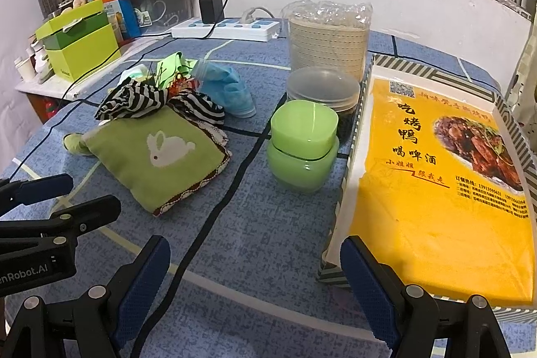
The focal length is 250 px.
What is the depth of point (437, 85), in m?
0.29
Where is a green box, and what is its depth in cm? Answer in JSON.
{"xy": [81, 44], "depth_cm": 43.3}
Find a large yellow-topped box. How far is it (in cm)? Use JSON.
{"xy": [444, 184], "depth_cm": 19.0}
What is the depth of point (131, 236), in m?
0.19
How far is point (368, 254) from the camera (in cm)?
9.0
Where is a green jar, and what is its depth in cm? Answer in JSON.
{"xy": [302, 151], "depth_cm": 17.6}
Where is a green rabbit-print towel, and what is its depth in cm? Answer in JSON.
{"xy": [159, 160], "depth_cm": 21.1}
